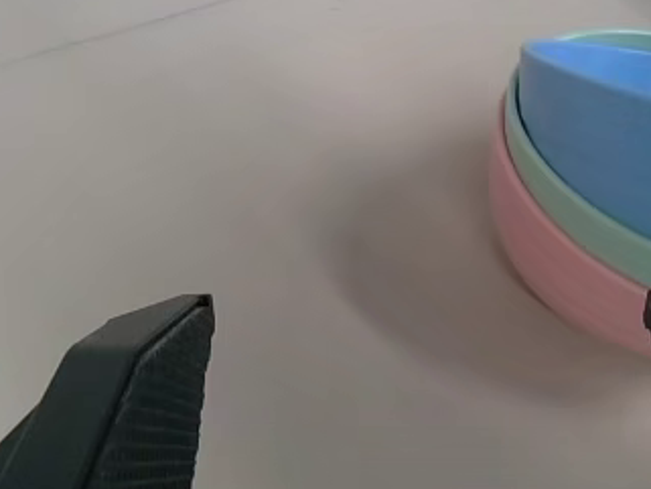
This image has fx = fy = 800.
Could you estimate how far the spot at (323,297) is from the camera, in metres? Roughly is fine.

The spot at (323,297) sits about 0.29 metres away.

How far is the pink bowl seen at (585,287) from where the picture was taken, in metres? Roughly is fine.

The pink bowl seen at (585,287) sits about 0.25 metres away.

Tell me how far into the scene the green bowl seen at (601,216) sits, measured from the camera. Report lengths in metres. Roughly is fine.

0.23 metres or so.

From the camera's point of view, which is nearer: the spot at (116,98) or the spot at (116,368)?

That would be the spot at (116,368).

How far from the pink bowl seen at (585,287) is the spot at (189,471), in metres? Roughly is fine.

Best guess: 0.18 metres.

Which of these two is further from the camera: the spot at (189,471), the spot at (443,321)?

The spot at (443,321) is further away.

